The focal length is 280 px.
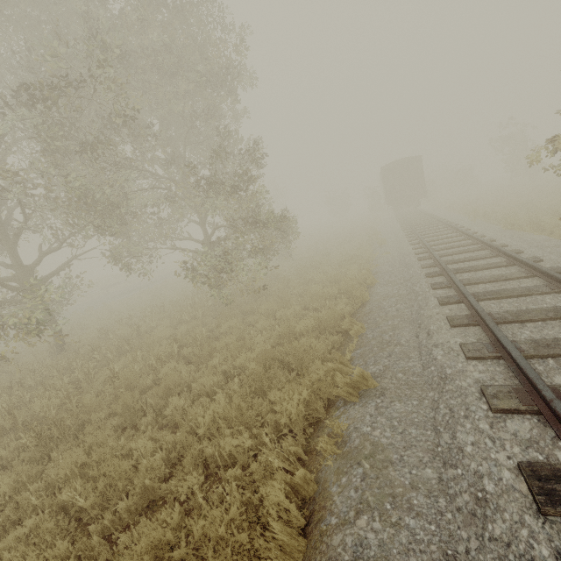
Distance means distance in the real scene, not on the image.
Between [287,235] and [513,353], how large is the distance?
11842 millimetres

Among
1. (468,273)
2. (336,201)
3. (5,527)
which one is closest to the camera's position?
(5,527)

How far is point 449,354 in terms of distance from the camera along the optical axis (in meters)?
4.14

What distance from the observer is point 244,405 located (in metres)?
4.38

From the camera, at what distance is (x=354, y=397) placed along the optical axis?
13.1ft

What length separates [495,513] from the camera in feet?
7.00

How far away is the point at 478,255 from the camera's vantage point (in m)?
8.24

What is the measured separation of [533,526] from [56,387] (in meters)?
9.35

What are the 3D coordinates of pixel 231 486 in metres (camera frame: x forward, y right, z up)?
(3.57, -0.62, -2.63)

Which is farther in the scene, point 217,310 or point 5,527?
point 217,310

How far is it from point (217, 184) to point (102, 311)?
1271 cm

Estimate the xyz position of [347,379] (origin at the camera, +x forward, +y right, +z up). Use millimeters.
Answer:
(4145, 991, -1457)

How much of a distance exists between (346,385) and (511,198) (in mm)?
24296

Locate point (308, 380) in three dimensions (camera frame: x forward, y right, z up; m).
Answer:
(4.55, 0.45, -1.63)

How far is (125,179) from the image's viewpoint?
10008 mm

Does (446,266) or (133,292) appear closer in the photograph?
(446,266)

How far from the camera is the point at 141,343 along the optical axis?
30.3 feet

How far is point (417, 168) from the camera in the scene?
25.1 m

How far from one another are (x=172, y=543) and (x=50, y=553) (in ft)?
4.83

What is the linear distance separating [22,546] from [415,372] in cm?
566

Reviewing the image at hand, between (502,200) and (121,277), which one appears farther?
(121,277)

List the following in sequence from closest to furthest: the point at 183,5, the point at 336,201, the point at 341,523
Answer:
the point at 341,523 → the point at 183,5 → the point at 336,201

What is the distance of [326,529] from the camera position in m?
2.54
